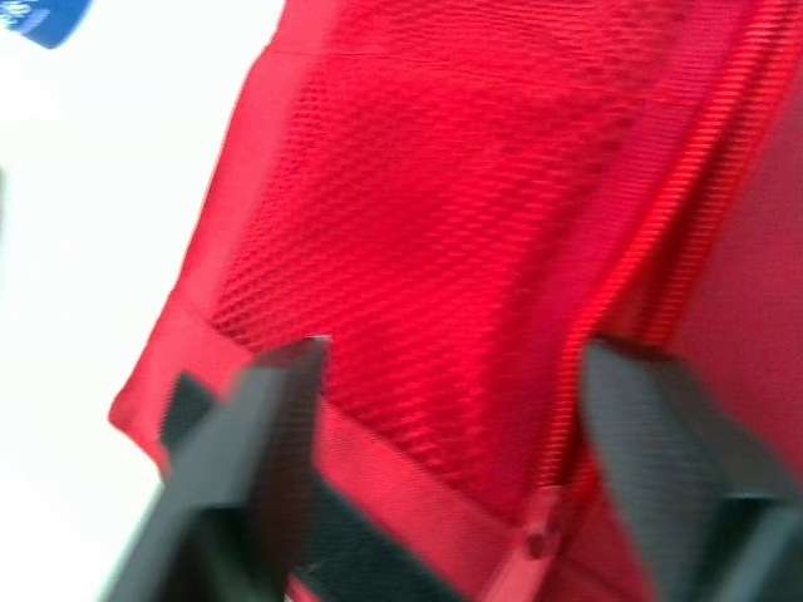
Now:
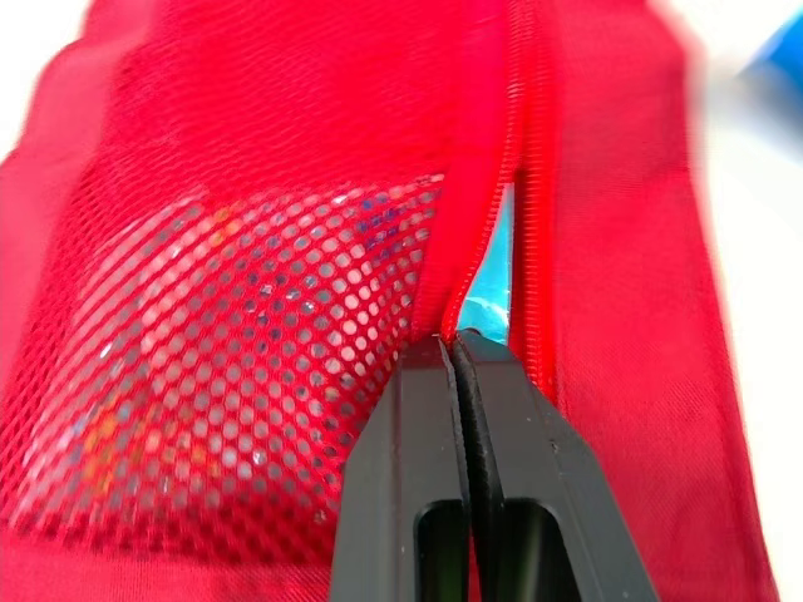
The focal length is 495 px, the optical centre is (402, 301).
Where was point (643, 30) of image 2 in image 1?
out of view
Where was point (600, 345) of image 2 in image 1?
out of view
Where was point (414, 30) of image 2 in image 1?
out of view
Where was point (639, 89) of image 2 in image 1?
out of view
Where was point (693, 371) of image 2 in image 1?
out of view
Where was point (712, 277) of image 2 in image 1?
out of view
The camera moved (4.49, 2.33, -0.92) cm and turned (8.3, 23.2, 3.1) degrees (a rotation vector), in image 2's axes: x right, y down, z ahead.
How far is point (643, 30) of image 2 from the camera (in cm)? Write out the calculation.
In image 1: out of view, so can't triangulate
Estimated depth ≈ 13.9 cm
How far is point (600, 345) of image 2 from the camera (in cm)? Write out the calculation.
In image 1: out of view, so can't triangulate
Estimated depth ≈ 10.5 cm
